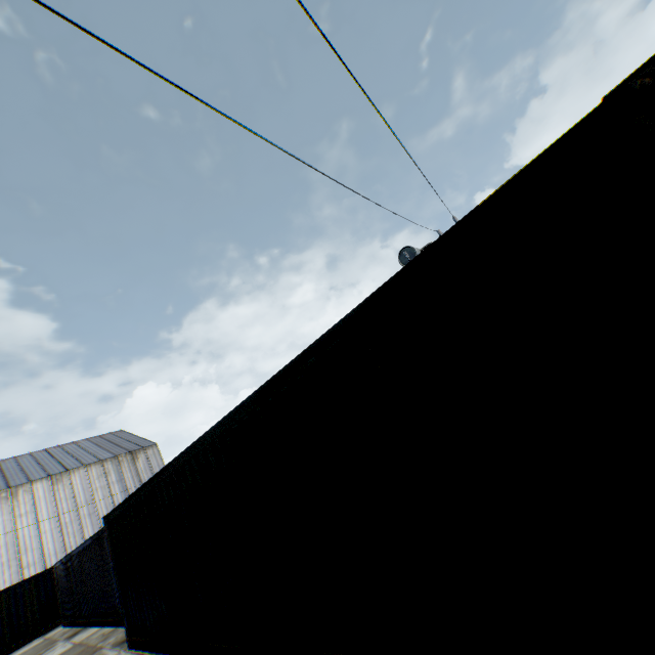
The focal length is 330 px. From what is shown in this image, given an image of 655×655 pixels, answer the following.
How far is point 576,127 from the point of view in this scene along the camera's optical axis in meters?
1.89

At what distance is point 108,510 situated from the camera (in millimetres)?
33000

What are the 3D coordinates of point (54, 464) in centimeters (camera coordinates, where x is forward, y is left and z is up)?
(3588, 2988, -1497)

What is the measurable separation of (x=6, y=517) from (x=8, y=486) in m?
3.00

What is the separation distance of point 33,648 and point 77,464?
24.6 m

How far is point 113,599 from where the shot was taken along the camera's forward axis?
435 inches

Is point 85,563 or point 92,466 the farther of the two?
point 92,466

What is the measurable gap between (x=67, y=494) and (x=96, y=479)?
2617 millimetres

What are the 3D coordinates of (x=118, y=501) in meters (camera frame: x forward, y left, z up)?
(33.88, 21.65, -18.05)

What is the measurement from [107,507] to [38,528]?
17.4ft

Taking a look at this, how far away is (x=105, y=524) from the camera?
27.9 ft

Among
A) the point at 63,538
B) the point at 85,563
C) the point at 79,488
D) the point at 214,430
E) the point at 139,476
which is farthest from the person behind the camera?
the point at 139,476

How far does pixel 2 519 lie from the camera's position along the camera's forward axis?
2866cm

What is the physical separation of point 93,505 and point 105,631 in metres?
28.3

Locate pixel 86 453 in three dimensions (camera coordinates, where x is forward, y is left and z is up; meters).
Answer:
(38.50, 28.33, -14.86)

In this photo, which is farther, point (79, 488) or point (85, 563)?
point (79, 488)

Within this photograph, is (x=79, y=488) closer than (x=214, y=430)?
No

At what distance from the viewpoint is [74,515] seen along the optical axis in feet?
103

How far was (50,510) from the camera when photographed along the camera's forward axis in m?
30.7

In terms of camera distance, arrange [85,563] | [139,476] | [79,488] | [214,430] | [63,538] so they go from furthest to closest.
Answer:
[139,476]
[79,488]
[63,538]
[85,563]
[214,430]

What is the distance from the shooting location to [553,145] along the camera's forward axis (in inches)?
77.4

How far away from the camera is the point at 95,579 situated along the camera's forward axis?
12.5m

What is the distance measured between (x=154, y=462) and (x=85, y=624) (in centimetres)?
2667
